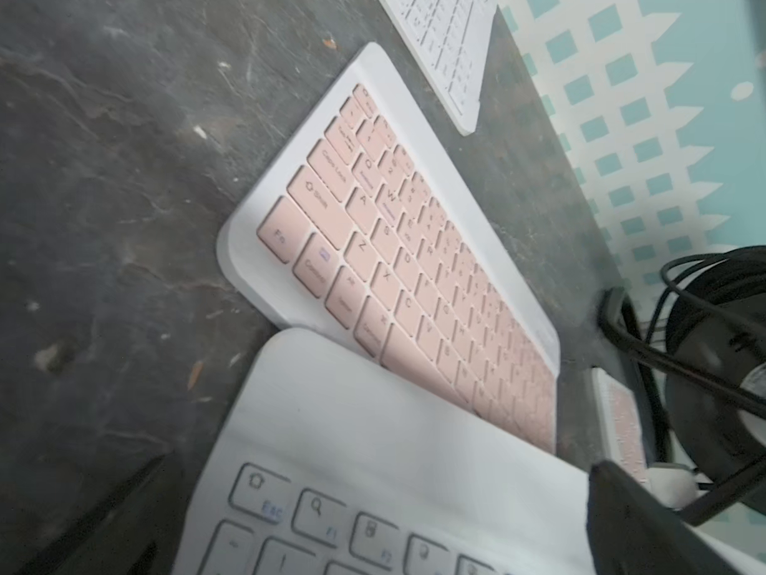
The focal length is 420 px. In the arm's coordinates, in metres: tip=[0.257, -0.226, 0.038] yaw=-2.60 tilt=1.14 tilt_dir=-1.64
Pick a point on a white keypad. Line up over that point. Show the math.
White keypad: at (261, 496)
Spot straight below the gripper: (285, 473)
Gap right in the picture ≈ -0.006 m
Gap up in the picture ≈ -0.004 m
Picture right, in the arm's axes = (cos(yaw), sin(yaw)) = (cos(-2.60), sin(-2.60)) = (-0.857, -0.516)
Picture up, in the arm's axes = (-sin(yaw), cos(yaw)) = (0.516, -0.857)
Move = gap right · picture right + gap up · picture up = -0.006 · (-0.857, -0.516) + (-0.004) · (0.516, -0.857) = (0.003, 0.007) m
Target = tip + move = (0.257, -0.226) + (0.003, 0.007) = (0.260, -0.219) m
Length of the move = √(0.003² + 0.007²) = 0.008 m
Lined up to begin with (within 0.02 m)? 0.008 < 0.02, so yes
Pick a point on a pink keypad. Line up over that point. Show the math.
Pink keypad: at (369, 243)
Spot straight below the gripper: (285, 473)
Gap right in the picture ≈ 0.038 m
Gap up in the picture ≈ 0.076 m
Picture right, in the arm's axes = (cos(yaw), sin(yaw)) = (cos(-2.60), sin(-2.60)) = (-0.857, -0.516)
Picture up, in the arm's axes = (-sin(yaw), cos(yaw)) = (0.516, -0.857)
Move = gap right · picture right + gap up · picture up = 0.038 · (-0.857, -0.516) + 0.076 · (0.516, -0.857) = (0.007, -0.085) m
Target = tip + move = (0.257, -0.226) + (0.007, -0.085) = (0.264, -0.311) m
Length of the move = √(0.007² + (-0.085)²) = 0.085 m
Lined up to begin with (within 0.02 m)? 0.085 ≥ 0.02, so no
